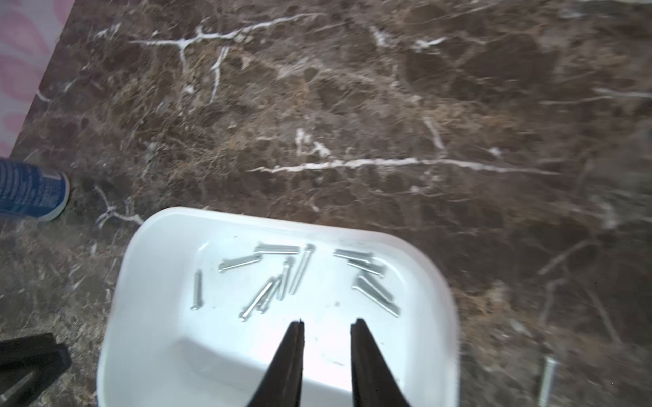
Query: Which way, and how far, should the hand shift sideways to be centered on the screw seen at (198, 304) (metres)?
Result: 0.127 m left.
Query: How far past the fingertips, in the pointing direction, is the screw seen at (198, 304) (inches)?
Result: 4.0 in.
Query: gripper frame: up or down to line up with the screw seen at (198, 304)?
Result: Down.
